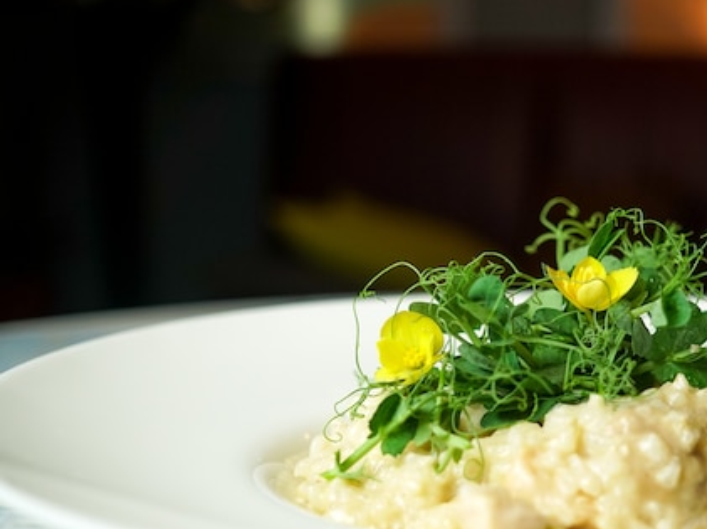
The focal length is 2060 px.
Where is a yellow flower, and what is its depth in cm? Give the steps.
Position in the image: (593, 284)
Edge pixels: (551, 281), (633, 284)
Size in pixels = sqrt((633 - 551)^2 + (284 - 281)^2) = 82 px
True size ≈ 2.2 cm
Depth = focal length * true size / size in pixels = 2060 * 2.2 / 82 = 55.3 cm
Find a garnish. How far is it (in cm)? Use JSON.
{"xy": [539, 333], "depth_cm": 54.7}
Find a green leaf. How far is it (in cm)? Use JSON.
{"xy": [696, 370], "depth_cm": 54.1}
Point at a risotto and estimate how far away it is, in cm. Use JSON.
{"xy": [581, 479], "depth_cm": 49.0}
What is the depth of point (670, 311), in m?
0.542
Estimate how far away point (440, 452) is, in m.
0.514
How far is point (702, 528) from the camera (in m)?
0.499
